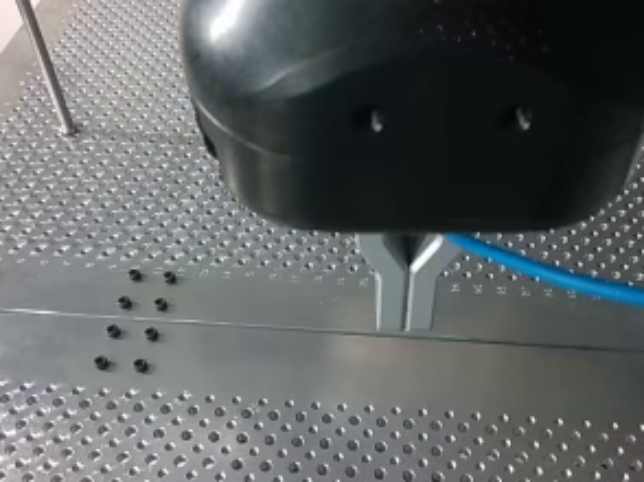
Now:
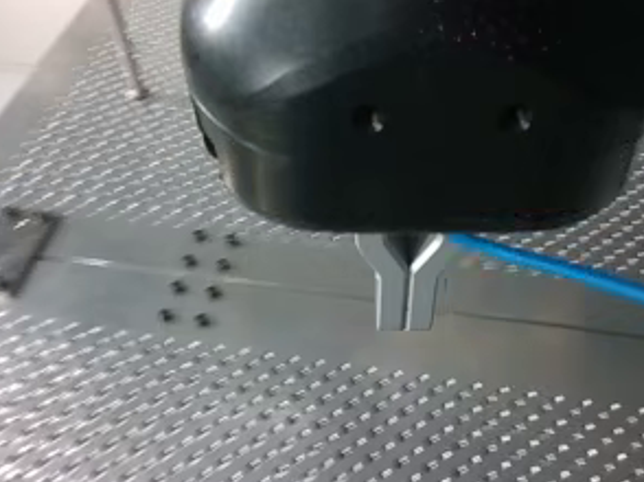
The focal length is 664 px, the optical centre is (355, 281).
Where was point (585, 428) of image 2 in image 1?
[535, 447]
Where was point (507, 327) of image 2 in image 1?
[452, 349]
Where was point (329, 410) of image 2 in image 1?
[277, 451]
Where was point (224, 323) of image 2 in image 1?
[165, 366]
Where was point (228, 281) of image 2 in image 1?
[168, 322]
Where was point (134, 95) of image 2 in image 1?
[66, 130]
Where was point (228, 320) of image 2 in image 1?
[169, 364]
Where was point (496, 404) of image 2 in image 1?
[445, 430]
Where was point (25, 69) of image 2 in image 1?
out of view
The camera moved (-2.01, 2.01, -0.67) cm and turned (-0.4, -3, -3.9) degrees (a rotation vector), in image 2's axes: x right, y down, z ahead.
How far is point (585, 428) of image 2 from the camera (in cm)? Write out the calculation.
Match in image 1: (535, 447)
Lens distortion: small
Without the rotation = (535, 447) rotated by (0.4, 3, 3.9) degrees = (561, 458)
Disparity in y = 458 − 428 = 30 px
Pixels from centre = 458 − 281 = 177 px
Depth = (focal length × move down − pixels from centre × move ahead) / disparity = (664 × 2.01 − 177 × (-0.67)) / 30 = (1334.64 − (-118.59)) / 30 = 1453.23 / 30 = 48.4 cm
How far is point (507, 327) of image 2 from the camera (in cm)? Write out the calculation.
Match in image 1: (452, 349)
Lens distortion: small
Without the rotation = (452, 349) rotated by (0.4, 3, 3.9) degrees = (483, 353)
Disparity in y = 353 − 327 = 26 px
Pixels from centre = 353 − 281 = 72 px
Depth = (focal length × move down − pixels from centre × move ahead) / disparity = (664 × 2.01 − 72 × (-0.67)) / 26 = (1334.64 − (-48.24)) / 26 = 1382.88 / 26 = 53.2 cm
